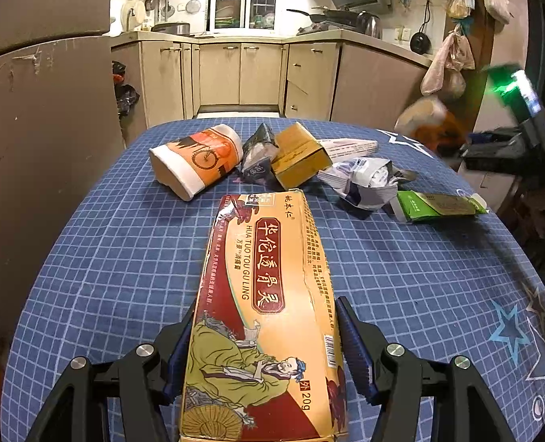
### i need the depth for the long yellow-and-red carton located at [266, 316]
Roughly 98 millimetres.

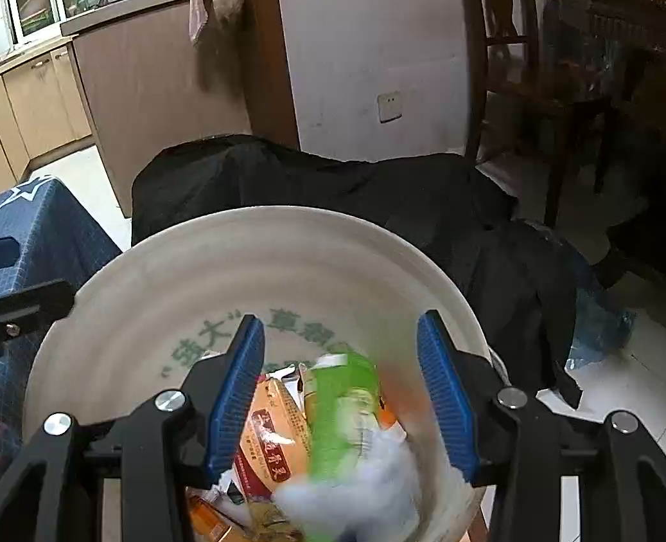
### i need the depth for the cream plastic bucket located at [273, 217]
Roughly 259 millimetres.

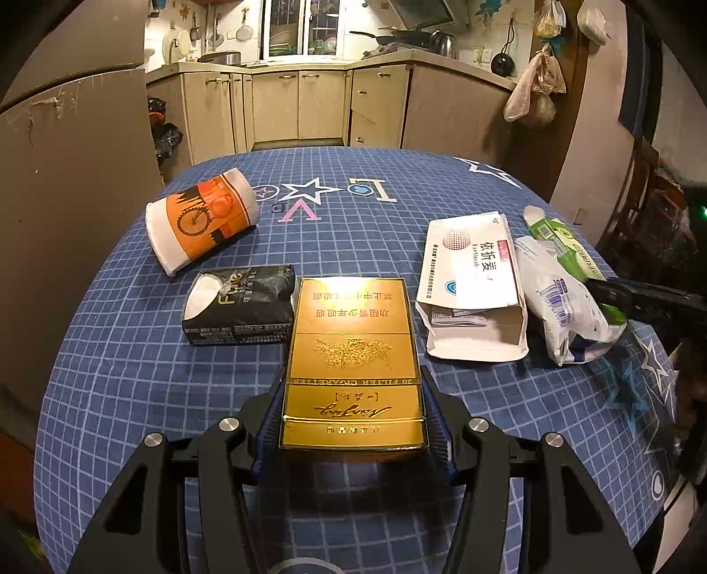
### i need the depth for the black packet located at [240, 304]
Roughly 132 millimetres.

